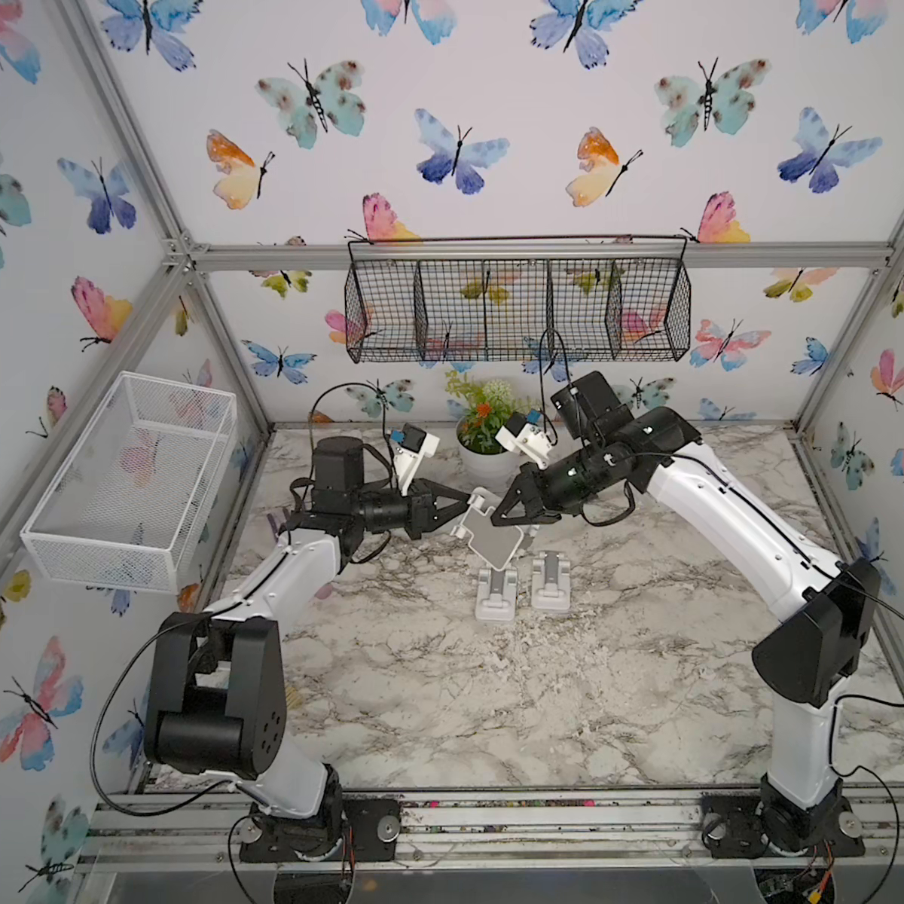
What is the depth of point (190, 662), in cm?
48.7
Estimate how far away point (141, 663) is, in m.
0.440
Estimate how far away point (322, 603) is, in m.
0.969
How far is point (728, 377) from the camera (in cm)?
117.5
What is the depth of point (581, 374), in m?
1.186
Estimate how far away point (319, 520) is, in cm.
66.8
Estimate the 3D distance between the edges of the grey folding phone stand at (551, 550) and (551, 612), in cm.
10.9
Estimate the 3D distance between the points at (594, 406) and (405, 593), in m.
0.525
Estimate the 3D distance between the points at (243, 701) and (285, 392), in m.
0.875
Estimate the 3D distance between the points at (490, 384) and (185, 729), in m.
0.751
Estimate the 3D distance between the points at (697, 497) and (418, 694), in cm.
55.7
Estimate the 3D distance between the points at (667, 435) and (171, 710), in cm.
50.6
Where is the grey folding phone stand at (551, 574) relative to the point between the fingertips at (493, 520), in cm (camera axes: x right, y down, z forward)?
9.5, 10.9, 22.8
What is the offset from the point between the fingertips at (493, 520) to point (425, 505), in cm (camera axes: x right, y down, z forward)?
-9.0, -2.0, -0.3
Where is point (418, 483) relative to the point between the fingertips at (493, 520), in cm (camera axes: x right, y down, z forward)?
-10.5, -5.0, 3.3
